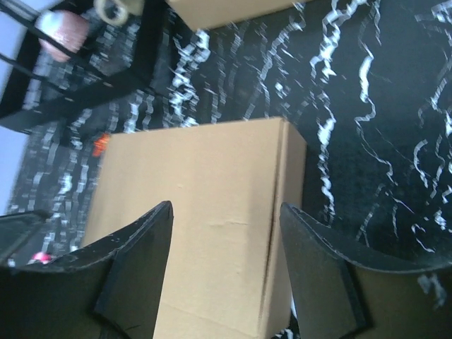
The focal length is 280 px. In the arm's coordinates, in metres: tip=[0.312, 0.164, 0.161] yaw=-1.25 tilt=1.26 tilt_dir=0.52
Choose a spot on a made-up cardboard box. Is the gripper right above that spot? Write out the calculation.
Made-up cardboard box: at (227, 176)
Where the gripper would land: (309, 234)
Offset right in the picture ≈ -0.053 m
Offset up in the picture ≈ 0.051 m
Picture right, in the arm's axes = (cos(yaw), sin(yaw)) = (cos(-1.25), sin(-1.25)) = (0.315, -0.949)
Picture up, in the arm's axes = (-sin(yaw), cos(yaw)) = (0.949, 0.315)
Move = offset right * picture right + offset up * picture up = -0.053 * (0.315, -0.949) + 0.051 * (0.949, 0.315) = (0.032, 0.066) m
New position = tip + move = (0.312, 0.164) + (0.032, 0.066) = (0.344, 0.230) m
Length of the move = sqrt(0.032^2 + 0.066^2) = 0.073 m
Lined up (within 0.02 m)? 0.073 >= 0.02, so no
